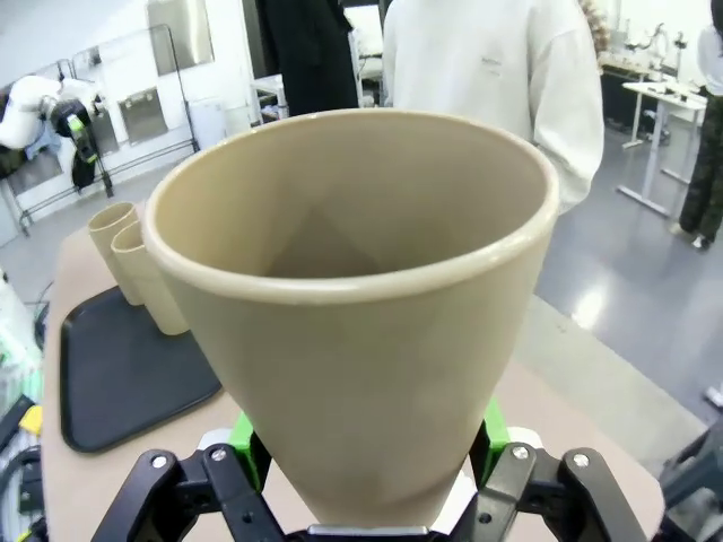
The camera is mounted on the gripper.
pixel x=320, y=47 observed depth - 195.6 cm.
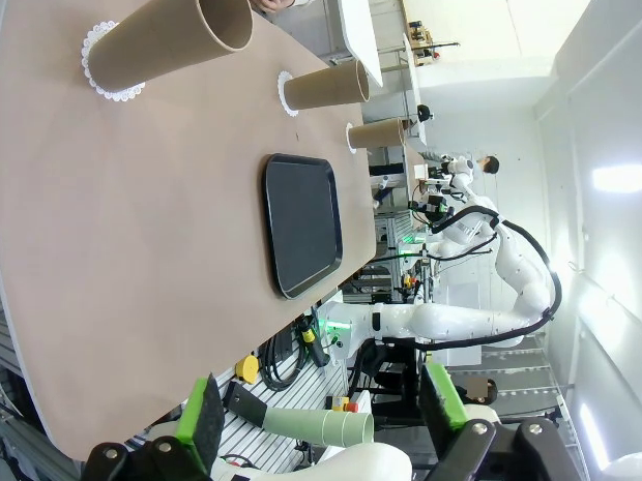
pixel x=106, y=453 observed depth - 8.3 cm.
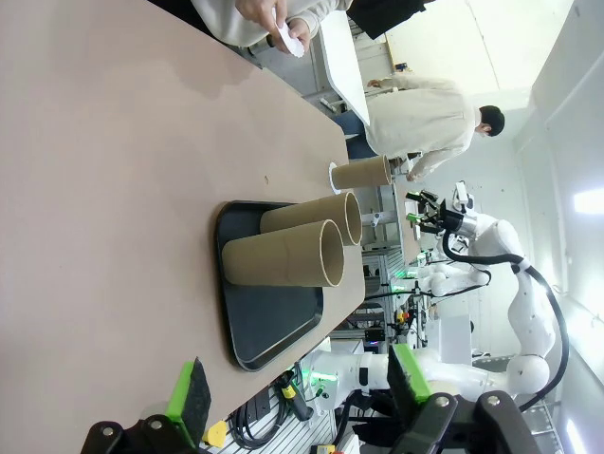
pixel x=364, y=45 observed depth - 422.3 cm.
